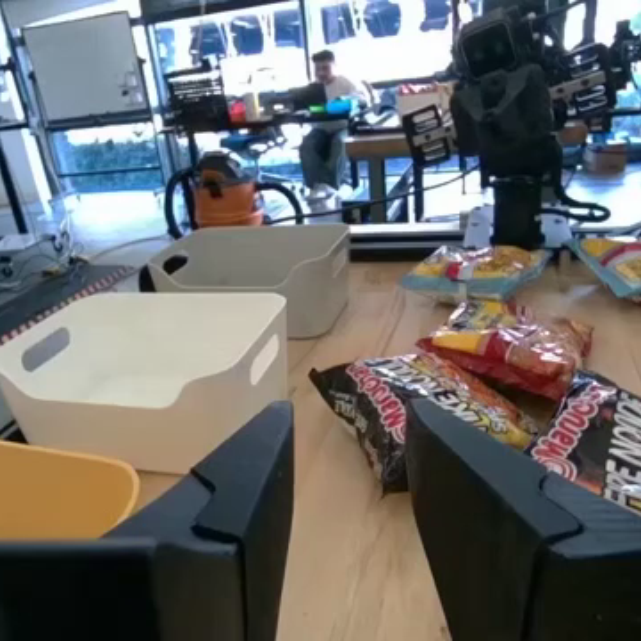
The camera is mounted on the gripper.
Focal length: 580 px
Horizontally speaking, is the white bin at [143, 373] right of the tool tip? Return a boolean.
False

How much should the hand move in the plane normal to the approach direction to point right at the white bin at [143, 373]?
Move the gripper 14.9 centimetres left and 16.4 centimetres down.

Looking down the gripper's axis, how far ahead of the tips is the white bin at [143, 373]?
Around 38.5 centimetres to go.

